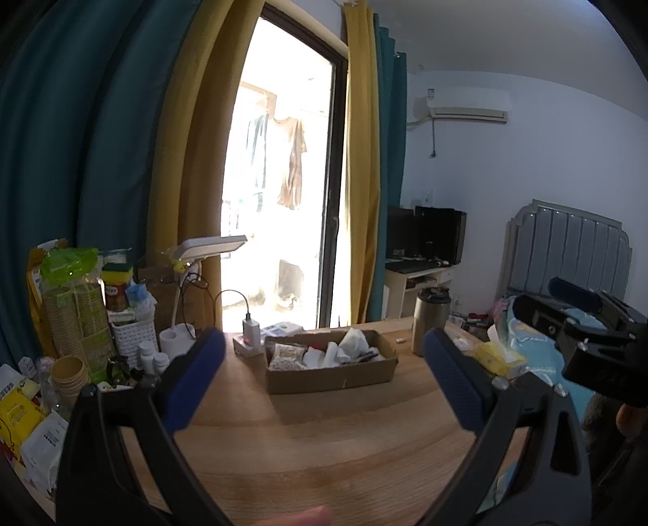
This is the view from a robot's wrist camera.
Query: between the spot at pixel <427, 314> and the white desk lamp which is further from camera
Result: the spot at pixel <427, 314>
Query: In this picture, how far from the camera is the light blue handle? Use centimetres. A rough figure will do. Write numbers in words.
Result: can't see any light blue handle
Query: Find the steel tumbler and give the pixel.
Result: <430, 319>
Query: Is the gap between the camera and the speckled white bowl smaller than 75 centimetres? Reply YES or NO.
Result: can't see any speckled white bowl
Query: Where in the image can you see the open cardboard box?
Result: <332, 376>
